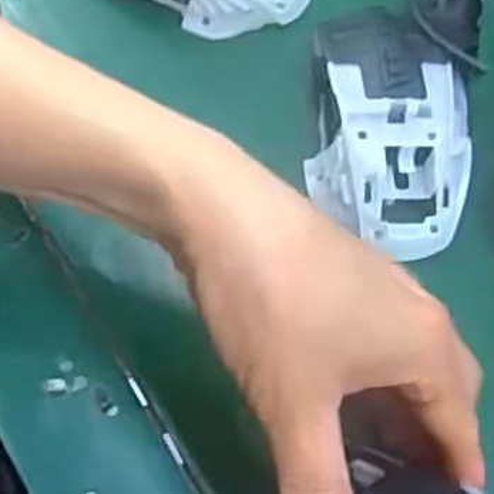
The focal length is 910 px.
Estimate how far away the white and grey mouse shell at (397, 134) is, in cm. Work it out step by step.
Edges: (391, 11), (391, 256)
True size ~ 10.2 cm
Apparent size = 256 - 11 = 245 px
Depth = focal length * true size / apparent size = 910 * 10.2 / 245 = 37.9 cm
